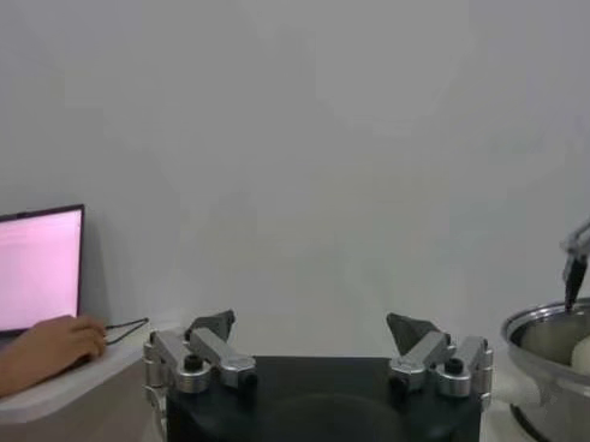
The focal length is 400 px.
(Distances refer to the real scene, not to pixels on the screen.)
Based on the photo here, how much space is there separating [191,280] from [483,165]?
543mm

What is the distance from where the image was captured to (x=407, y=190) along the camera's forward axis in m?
0.65

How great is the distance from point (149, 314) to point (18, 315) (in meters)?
0.23

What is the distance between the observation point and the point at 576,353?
42.3cm

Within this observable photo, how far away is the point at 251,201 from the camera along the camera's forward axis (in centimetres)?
70.6

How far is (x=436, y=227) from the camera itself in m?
0.65

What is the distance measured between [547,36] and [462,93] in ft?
0.48

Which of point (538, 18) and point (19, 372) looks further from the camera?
point (538, 18)

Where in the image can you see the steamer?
[542, 348]

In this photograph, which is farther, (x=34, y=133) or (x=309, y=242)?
(x=34, y=133)

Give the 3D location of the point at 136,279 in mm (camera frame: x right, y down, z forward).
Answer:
(-304, 111, 757)

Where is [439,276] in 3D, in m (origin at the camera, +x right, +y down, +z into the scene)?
(0.238, 0.092, 0.648)

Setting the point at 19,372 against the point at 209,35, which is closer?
the point at 19,372

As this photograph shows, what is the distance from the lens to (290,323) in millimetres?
702

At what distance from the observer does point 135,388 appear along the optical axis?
759 millimetres

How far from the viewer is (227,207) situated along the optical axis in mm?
716

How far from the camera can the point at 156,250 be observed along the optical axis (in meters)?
0.75

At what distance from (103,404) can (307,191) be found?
573mm
